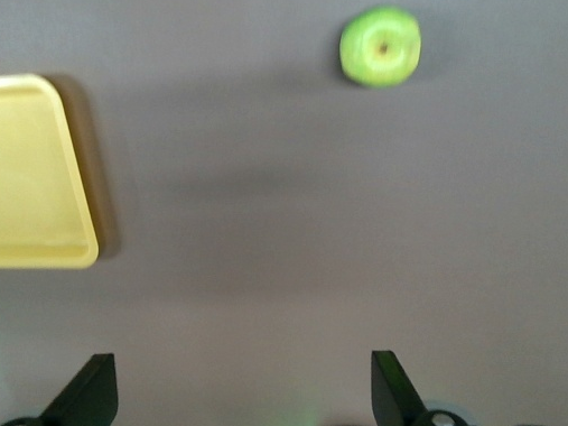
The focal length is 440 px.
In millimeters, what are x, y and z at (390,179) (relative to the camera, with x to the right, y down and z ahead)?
(127, -40, 524)

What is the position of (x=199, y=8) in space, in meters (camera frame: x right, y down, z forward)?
(-0.094, -0.228, 0.474)

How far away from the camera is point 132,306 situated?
0.657 m

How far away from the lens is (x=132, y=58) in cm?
50.7

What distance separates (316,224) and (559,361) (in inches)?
14.92

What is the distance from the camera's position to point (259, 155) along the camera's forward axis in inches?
21.00

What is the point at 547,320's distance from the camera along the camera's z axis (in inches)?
22.47

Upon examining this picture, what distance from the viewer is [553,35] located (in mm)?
440

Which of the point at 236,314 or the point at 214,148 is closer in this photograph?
the point at 214,148

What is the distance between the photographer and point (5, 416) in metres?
0.807

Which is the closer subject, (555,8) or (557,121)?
(555,8)

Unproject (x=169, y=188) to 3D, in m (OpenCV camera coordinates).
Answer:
(-0.151, -0.032, 0.569)

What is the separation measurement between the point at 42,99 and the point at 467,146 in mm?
525

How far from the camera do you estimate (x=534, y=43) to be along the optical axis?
1.460ft

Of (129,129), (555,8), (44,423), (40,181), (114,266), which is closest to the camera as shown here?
(44,423)

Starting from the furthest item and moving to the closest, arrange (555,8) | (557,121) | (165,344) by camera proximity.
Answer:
(165,344)
(557,121)
(555,8)

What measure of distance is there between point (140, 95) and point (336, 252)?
317 mm

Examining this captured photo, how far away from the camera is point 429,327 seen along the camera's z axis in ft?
1.966

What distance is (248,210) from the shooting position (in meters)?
0.565

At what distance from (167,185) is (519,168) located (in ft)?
1.405

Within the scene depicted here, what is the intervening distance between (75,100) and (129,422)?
0.561m

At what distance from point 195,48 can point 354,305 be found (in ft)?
1.278

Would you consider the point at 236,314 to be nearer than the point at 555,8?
No
